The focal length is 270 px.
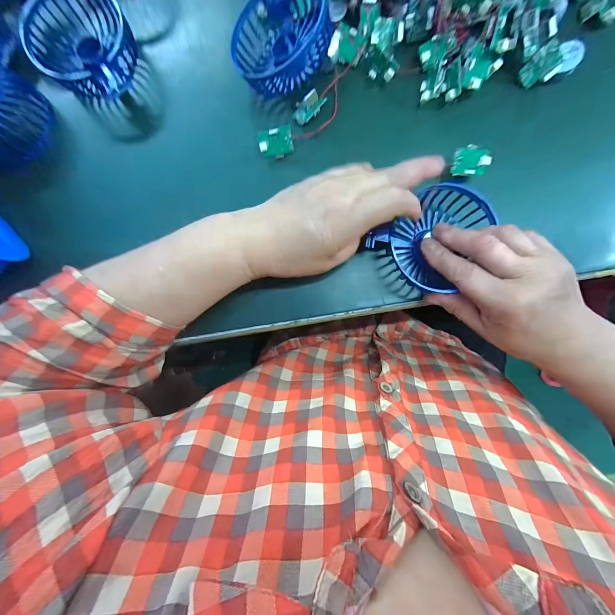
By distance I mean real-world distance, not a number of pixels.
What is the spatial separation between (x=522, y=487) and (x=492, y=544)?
0.048 metres

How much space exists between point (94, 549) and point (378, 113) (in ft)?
1.189

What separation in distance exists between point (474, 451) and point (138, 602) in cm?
21.6

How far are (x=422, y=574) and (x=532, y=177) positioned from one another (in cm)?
83.1

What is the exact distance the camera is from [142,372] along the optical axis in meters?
0.239

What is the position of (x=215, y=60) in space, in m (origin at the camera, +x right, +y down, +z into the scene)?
(-0.090, -0.240, 0.266)

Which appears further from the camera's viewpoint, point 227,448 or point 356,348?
point 356,348

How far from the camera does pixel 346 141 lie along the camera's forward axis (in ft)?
0.874

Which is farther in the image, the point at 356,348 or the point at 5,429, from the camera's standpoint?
the point at 356,348

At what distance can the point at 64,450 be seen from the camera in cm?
16.5

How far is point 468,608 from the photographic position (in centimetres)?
13.0

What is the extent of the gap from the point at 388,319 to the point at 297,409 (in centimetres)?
19.6

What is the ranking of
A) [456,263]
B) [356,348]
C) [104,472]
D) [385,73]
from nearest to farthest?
[104,472], [456,263], [385,73], [356,348]

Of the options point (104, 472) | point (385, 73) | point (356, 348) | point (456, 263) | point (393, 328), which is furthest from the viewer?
point (393, 328)

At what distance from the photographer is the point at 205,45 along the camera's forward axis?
0.266m

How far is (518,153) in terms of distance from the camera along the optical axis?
2.162 feet

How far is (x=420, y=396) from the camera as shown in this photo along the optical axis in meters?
0.258

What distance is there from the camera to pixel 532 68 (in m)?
0.247

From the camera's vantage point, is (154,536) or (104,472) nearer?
(154,536)

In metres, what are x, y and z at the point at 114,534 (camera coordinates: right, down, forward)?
(-0.097, 0.114, 0.138)

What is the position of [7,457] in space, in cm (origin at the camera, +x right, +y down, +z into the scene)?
(-16.9, 8.4, 15.4)

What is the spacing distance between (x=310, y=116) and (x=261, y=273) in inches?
6.45

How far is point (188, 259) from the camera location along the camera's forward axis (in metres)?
0.198
